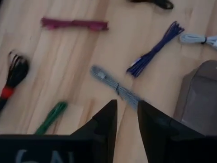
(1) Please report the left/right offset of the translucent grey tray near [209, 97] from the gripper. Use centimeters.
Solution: 20.7cm to the right
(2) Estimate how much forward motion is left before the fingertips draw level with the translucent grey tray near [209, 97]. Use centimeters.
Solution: 21.0cm
